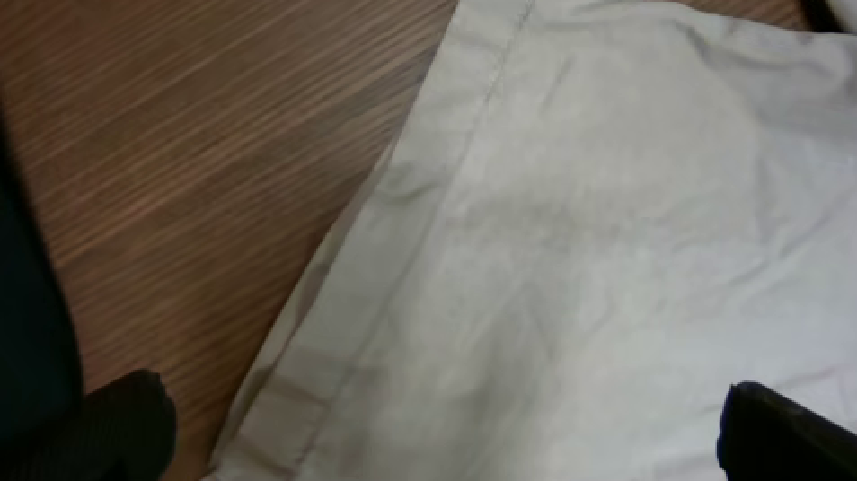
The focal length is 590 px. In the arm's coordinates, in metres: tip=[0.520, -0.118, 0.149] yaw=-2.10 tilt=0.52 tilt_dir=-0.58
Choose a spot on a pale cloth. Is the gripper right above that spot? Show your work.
Pale cloth: pixel (687, 205)
Spot straight below the gripper: (433, 300)
Gap right in the picture ≈ 0.109 m
Gap up in the picture ≈ 0.041 m
Picture right, in the arm's axes = (cos(yaw), sin(yaw)) = (cos(-2.10), sin(-2.10)) = (-0.505, -0.863)
Picture up, in the arm's axes = (-sin(yaw), cos(yaw)) = (0.863, -0.505)
Move = gap right * picture right + gap up * picture up = 0.109 * (-0.505, -0.863) + 0.041 * (0.863, -0.505) = (-0.020, -0.115) m
New position = tip + move = (0.520, -0.118) + (-0.020, -0.115) = (0.500, -0.233) m
Distance to move = sqrt((-0.020)^2 + (-0.115)^2) = 0.117 m
Lined up (within 0.02 m)? 0.117 >= 0.02, so no
